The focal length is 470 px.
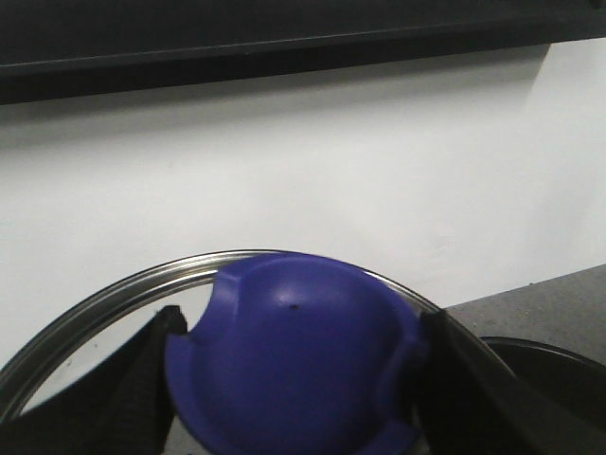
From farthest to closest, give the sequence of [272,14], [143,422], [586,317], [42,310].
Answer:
[586,317] → [42,310] → [272,14] → [143,422]

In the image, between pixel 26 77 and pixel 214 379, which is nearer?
pixel 214 379

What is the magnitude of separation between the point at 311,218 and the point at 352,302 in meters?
0.32

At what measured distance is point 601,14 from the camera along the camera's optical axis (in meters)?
0.36

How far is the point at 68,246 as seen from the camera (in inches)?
14.91

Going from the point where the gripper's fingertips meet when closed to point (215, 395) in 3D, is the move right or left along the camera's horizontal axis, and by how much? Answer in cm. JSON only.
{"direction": "left", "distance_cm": 1.7}

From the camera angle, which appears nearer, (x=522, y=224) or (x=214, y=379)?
(x=214, y=379)

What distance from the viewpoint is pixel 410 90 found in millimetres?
418

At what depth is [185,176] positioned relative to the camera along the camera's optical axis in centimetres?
38.3

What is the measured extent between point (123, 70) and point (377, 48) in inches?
6.50

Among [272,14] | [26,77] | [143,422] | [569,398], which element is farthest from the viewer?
[569,398]

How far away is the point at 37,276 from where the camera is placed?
0.38 m

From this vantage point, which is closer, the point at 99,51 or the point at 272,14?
the point at 99,51

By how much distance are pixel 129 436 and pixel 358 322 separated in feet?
0.19

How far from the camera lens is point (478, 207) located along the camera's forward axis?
50.0 centimetres

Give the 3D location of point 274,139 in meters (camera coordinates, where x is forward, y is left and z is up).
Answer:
(0.395, 0.025, 0.058)

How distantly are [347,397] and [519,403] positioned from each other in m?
0.04

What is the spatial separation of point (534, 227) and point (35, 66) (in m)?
0.51

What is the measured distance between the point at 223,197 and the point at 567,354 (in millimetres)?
286

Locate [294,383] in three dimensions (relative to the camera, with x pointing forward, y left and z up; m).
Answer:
(0.103, 0.002, -0.038)

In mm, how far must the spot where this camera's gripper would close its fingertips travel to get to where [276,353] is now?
11

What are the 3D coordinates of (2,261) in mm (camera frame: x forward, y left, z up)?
(368, 235, -41)

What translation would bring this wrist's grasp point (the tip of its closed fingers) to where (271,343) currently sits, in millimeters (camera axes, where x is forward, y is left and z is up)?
(-8, 7, 2)

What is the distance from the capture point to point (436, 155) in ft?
1.49

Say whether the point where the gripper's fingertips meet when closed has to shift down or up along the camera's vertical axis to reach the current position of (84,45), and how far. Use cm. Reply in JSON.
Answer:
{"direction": "up", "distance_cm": 12.6}

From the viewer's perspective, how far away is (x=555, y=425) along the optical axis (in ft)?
0.23

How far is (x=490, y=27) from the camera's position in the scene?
34.1 cm
